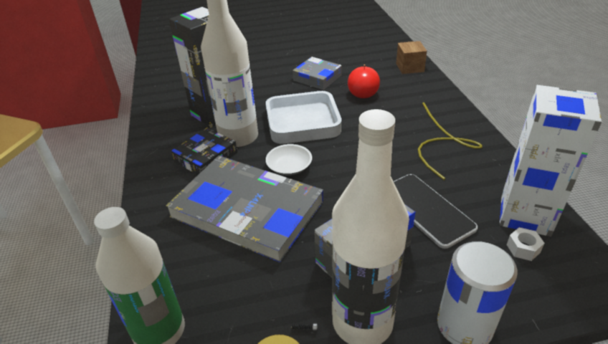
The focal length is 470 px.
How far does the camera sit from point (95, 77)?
6.505ft

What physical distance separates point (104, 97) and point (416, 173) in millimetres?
1666

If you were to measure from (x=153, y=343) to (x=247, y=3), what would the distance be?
3.682 feet

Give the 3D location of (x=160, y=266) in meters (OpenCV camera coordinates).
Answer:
(-0.156, 0.102, 0.511)

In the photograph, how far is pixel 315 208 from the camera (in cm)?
74.1

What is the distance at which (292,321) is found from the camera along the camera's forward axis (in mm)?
594

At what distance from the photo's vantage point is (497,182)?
775 millimetres

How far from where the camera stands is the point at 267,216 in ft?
2.301

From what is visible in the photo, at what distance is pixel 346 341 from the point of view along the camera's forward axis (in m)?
0.569

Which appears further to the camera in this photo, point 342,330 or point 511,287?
point 342,330

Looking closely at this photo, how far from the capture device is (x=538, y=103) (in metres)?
0.587

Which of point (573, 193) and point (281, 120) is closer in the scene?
point (281, 120)

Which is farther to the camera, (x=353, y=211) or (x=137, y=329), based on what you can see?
(x=137, y=329)

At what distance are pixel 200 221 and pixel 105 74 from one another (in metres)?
1.580

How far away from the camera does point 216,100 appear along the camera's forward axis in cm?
82.1

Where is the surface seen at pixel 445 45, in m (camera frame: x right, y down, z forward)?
(0.764, -0.683, 2.546)

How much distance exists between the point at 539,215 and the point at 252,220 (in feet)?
1.343
